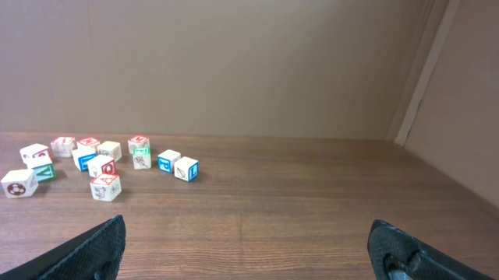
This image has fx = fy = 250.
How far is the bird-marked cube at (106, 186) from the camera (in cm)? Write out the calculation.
Actual size ≈ 4.0 cm
Endpoints: (106, 174), (106, 201)
Size in the image = 201 - 174 = 27 px
Depth = focal length · actual size / size in the image = 250 · 4.0 / 27 = 37.0 cm
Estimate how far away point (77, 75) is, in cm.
53.4
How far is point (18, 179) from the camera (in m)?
0.368
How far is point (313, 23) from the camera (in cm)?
55.2
